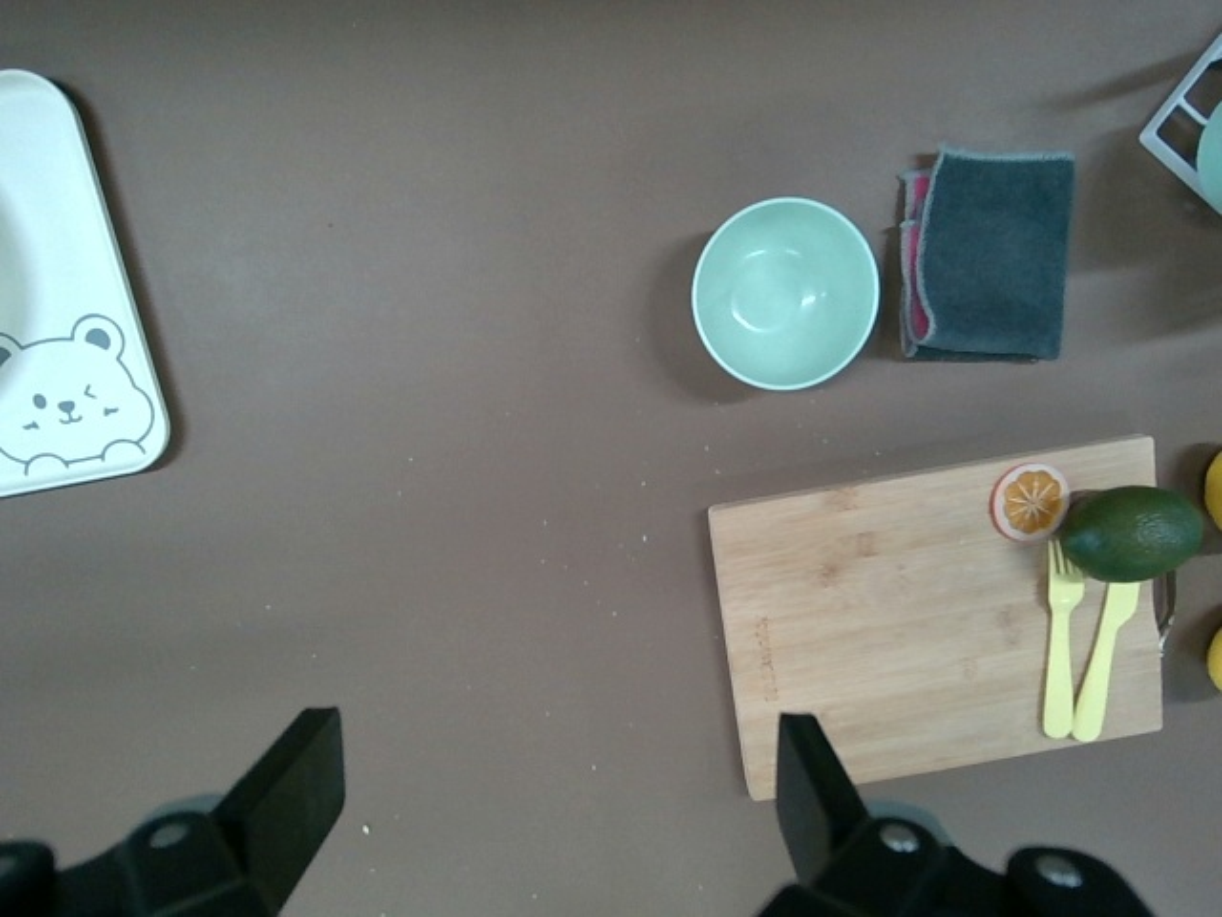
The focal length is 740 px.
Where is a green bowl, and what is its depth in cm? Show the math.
Location: (787, 272)
Endpoints: (784, 199), (784, 388)
Apparent span = 388 − 199 = 189 px
Real span ≈ 11.9 cm
Distance = focal length × real span / apparent span = 740 × 11.9 / 189 = 46.6 cm
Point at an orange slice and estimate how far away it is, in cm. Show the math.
Location: (1028, 505)
Endpoints: (1011, 537), (1047, 465)
Apparent span = √((1047 − 1011)² + (537 − 465)²) = 80 px
Real span ≈ 5.7 cm
Distance = focal length × real span / apparent span = 740 × 5.7 / 80 = 52.7 cm
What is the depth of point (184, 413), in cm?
52.3
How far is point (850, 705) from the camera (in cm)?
56.2
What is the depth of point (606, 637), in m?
0.56
